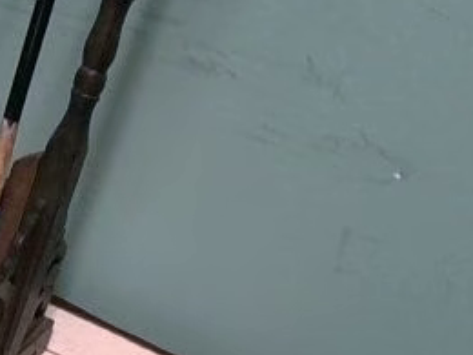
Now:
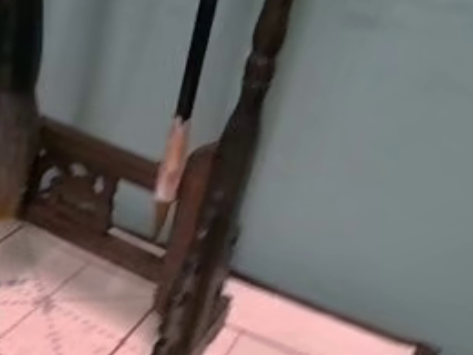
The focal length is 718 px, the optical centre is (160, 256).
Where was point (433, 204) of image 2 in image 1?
[256, 247]
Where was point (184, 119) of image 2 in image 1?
[12, 122]
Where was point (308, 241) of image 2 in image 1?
[138, 275]
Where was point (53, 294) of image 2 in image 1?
out of view
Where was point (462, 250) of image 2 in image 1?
[280, 293]
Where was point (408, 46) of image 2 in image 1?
[240, 94]
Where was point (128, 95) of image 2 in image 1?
out of view
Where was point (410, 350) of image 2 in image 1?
out of view
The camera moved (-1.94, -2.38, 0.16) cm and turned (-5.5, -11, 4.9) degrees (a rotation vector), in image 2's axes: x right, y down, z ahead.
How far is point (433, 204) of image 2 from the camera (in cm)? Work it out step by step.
In image 1: (256, 247)
Lens distortion: small
With the camera's turn undone = (256, 247) rotated by (5.5, 11, -4.9) degrees = (399, 161)
Shift in y = 161 - 204 = -43 px
Pixels from centre = 161 - 256 = -95 px
Depth = (focal length * move down - pixels from centre * move ahead) / shift = (718 * (-2.38) - (-95) * 0.16) / (-43) = (-1708.84 - (-15.2)) / (-43) = -1693.64 / (-43) = 39.4 cm
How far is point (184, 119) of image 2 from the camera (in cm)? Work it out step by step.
In image 1: (12, 122)
Lens distortion: small
With the camera's turn undone = (12, 122) rotated by (5.5, 11, -4.9) degrees = (136, 60)
Shift in y = 60 - 119 = -59 px
Pixels from centre = 60 - 256 = -196 px
Depth = (focal length * move down - pixels from centre * move ahead) / shift = (718 * (-2.38) - (-196) * 0.16) / (-59) = (-1708.84 - (-31.36)) / (-59) = -1677.48 / (-59) = 28.4 cm
